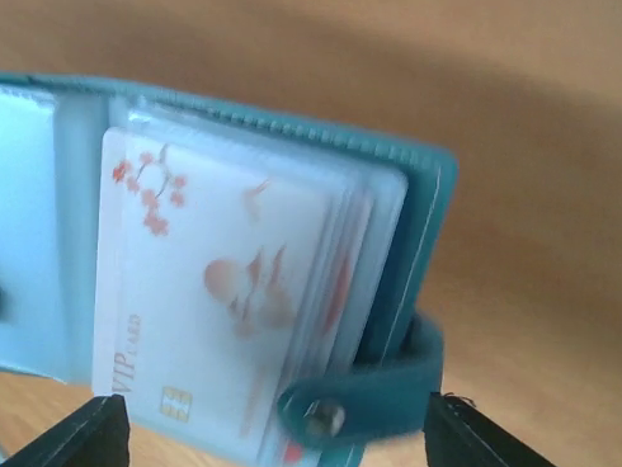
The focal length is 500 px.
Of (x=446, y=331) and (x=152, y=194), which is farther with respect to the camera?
(x=446, y=331)

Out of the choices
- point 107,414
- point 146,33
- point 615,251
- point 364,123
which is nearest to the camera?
point 107,414

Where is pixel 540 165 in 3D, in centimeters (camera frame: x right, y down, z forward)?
(10.0, -3.0, 22.6)

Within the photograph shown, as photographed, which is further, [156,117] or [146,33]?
[146,33]

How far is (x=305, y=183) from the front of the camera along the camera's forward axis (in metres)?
0.102

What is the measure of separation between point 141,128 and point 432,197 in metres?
0.062

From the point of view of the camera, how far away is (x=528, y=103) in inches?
9.18

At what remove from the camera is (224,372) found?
122 mm

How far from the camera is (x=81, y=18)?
0.335 metres

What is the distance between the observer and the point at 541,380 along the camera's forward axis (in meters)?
0.210

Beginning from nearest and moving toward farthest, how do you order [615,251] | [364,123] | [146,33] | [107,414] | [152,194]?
[107,414], [152,194], [615,251], [364,123], [146,33]

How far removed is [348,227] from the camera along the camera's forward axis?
4.08 inches

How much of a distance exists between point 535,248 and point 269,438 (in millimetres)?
147

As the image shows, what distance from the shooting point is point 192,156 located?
0.103 meters

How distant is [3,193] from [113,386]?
5.8cm

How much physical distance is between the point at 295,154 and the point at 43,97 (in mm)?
56

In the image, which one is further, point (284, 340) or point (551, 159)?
point (551, 159)

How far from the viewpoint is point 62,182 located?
11.3 cm

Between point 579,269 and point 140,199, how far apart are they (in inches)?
7.23

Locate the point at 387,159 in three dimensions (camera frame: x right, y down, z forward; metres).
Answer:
(0.016, -0.015, 0.106)

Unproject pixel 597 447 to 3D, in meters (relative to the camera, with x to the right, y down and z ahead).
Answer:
(0.111, 0.083, 0.199)

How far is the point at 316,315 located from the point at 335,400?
19mm

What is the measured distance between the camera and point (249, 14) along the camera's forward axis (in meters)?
0.291
